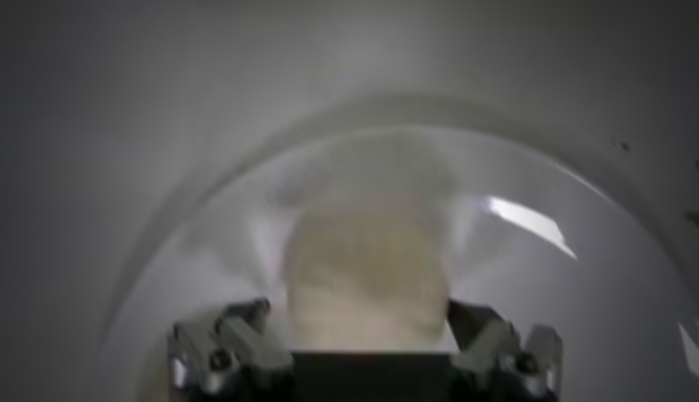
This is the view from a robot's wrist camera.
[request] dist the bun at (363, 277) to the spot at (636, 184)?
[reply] Somewhere around 6.3 inches.
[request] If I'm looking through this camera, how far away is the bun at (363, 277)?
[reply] Around 9.1 inches.
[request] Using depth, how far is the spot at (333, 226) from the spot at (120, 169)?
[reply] approx 4.6 inches
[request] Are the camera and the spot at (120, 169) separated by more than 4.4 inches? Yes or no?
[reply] Yes
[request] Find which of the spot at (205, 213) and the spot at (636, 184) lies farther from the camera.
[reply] I'd go with the spot at (636, 184).
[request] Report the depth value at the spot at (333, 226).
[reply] It's 9.2 inches away.
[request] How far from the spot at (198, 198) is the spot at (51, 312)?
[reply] I'd say 3.8 inches.
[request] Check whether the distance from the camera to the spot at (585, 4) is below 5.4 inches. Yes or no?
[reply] No
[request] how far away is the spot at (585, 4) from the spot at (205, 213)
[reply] approx 9.1 inches
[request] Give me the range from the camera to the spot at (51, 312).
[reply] Close to 9.3 inches.
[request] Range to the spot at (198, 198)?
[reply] Maybe 9.5 inches.
